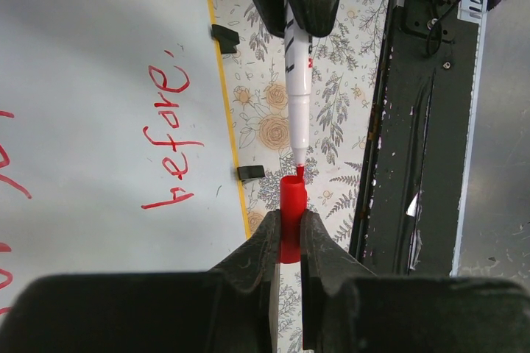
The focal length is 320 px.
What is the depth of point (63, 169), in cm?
18.7
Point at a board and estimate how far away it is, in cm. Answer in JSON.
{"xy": [115, 200], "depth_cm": 21.1}
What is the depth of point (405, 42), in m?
0.394
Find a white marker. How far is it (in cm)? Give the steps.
Pixel: (299, 64)
Edge pixels: (297, 22), (302, 166)
Size in the image = sqrt((302 - 297)^2 + (166 - 22)^2) = 144 px
Physical size ≈ 5.3 cm
Distance = focal length * physical size / size in the image = 320 * 5.3 / 144 = 11.8 cm
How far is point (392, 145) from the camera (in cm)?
38.6
